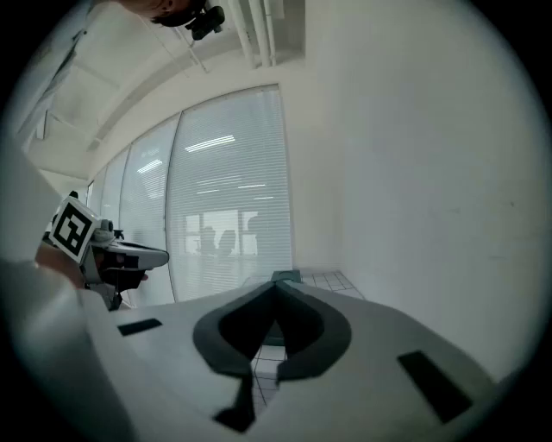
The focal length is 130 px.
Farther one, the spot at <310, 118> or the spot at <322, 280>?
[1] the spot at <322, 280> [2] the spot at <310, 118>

2

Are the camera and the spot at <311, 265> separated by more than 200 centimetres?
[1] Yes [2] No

2

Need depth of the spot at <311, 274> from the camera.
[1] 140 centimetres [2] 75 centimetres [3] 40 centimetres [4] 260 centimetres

2

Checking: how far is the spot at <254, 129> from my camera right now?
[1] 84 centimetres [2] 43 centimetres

1

